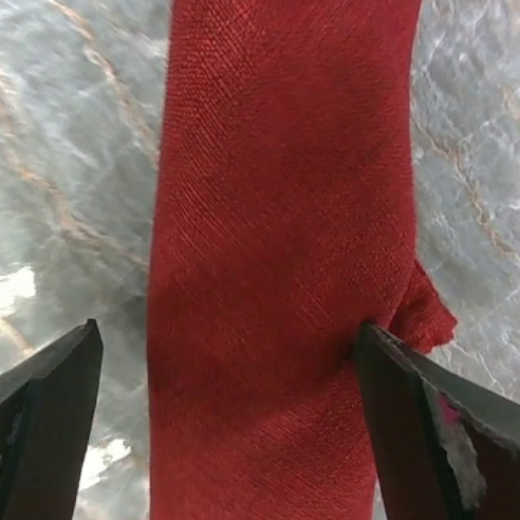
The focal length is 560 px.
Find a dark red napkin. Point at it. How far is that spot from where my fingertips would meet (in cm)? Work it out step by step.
Where the fingertips would meet: pixel (227, 338), depth: about 14.9 cm
Dark red napkin: pixel (266, 275), depth: about 14.4 cm
Ahead = object depth - fingertip depth = 14.4 - 14.9 = -0.5 cm
Right of the fingertips: about 1.0 cm
Down from the fingertips: about -1.7 cm
Straight-line distance = sqrt(ahead^2 + right^2 + down^2) = sqrt((-0.5)^2 + 1.0^2 + (-1.7)^2) = 2.0 cm
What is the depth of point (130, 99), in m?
0.141
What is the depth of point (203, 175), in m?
0.138
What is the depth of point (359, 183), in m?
0.141
